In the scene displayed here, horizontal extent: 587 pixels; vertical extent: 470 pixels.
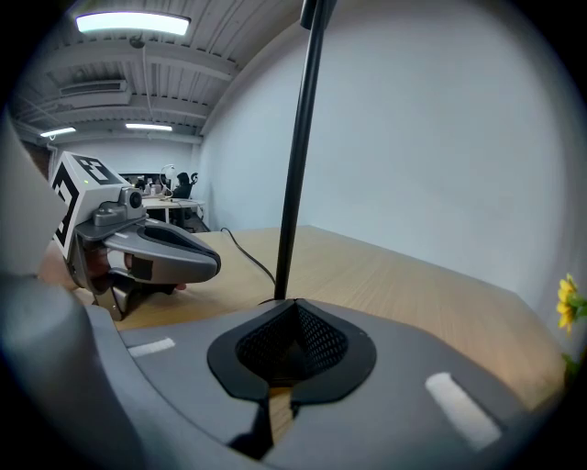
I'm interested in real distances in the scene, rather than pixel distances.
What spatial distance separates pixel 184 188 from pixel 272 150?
211.7 centimetres

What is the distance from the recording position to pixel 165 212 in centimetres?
186.5

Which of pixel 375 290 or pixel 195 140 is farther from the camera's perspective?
pixel 195 140

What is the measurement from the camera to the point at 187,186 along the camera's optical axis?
2.107 m

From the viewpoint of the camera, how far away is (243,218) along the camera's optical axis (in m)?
1.415

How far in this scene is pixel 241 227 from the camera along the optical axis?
1464 mm

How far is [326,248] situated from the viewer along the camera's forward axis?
419 millimetres

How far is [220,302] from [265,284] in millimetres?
73

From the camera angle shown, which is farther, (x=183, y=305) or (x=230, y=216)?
(x=230, y=216)

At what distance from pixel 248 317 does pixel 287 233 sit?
2.56 inches

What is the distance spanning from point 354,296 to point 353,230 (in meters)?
0.433

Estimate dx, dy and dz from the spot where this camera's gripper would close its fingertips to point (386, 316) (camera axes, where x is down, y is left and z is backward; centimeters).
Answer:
(6.7, -13.9, -5.2)

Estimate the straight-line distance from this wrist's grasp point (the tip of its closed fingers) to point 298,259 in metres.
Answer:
0.214

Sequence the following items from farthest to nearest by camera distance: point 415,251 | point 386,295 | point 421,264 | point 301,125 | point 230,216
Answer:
point 230,216, point 415,251, point 421,264, point 386,295, point 301,125

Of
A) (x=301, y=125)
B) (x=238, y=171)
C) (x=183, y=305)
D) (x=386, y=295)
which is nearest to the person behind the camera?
(x=301, y=125)

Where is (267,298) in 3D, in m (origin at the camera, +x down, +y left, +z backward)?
(0.091, 0.037, -0.176)

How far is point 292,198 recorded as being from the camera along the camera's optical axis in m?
0.100

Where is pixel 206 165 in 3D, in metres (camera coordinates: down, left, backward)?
(-1.483, 1.939, -2.599)

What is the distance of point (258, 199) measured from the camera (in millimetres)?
1183

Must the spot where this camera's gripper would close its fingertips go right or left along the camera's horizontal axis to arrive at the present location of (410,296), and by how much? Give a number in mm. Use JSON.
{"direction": "right", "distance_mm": 225}

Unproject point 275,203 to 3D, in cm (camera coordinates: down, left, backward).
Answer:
(-21.8, 13.9, -101.3)

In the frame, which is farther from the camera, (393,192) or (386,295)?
(393,192)

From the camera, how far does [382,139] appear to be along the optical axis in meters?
0.456

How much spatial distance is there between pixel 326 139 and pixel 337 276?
69.4 centimetres

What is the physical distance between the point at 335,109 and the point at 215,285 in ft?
2.958

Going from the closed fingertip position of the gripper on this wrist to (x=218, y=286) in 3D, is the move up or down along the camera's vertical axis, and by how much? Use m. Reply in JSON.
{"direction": "down", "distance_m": 0.028}

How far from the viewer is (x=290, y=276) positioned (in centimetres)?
24.5
